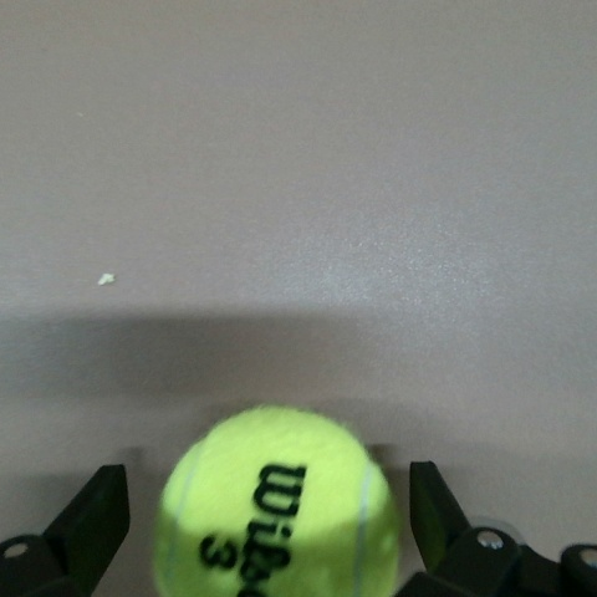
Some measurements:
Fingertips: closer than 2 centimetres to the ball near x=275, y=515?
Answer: nope
